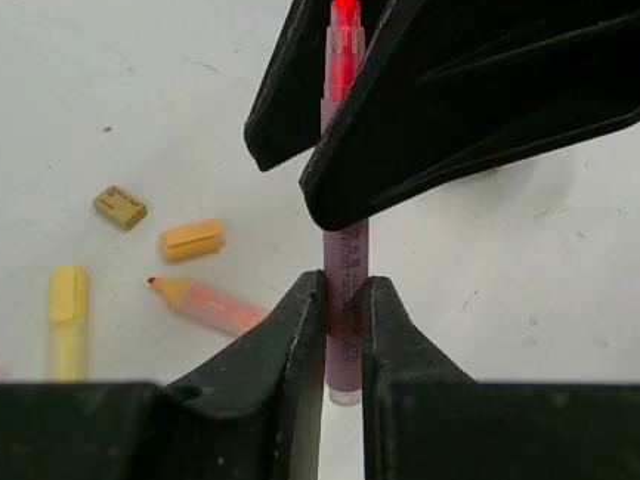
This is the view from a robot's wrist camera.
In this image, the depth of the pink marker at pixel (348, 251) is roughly 13.7 cm.
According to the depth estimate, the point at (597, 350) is 41.7 cm from the camera.
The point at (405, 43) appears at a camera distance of 10.7 cm.
